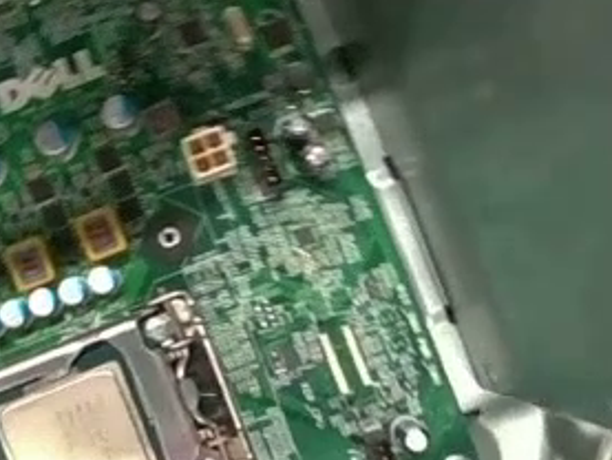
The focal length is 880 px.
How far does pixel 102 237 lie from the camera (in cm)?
20.0

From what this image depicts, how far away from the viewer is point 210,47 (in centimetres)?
21.4

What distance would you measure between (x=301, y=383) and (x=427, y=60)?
81 millimetres

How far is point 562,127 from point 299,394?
10.0 centimetres

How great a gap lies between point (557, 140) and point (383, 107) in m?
0.082

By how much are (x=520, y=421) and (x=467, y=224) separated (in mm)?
62

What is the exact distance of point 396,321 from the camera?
214 mm

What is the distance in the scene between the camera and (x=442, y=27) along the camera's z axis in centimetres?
16.2

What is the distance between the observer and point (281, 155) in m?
0.213

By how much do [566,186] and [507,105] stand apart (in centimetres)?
1.8

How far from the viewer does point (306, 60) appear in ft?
0.709

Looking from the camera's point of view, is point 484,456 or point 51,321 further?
point 484,456

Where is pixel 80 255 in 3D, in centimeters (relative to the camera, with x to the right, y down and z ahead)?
(-5.3, 0.6, 20.3)

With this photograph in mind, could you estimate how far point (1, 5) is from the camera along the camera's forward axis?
207mm

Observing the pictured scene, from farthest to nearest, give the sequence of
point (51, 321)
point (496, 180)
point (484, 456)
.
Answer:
point (484, 456) > point (51, 321) > point (496, 180)

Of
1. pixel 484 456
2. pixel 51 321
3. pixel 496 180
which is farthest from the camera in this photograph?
pixel 484 456

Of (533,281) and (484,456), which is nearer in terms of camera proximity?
(533,281)

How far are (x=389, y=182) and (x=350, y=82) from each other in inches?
1.06

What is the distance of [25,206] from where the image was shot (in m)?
0.204

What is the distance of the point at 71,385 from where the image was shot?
0.196 metres

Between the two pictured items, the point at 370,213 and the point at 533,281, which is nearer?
the point at 533,281

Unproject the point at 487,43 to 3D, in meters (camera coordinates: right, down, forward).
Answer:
(0.028, -0.030, 0.148)

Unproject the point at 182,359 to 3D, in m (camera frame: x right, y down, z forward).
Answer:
(-0.029, 0.031, 0.205)
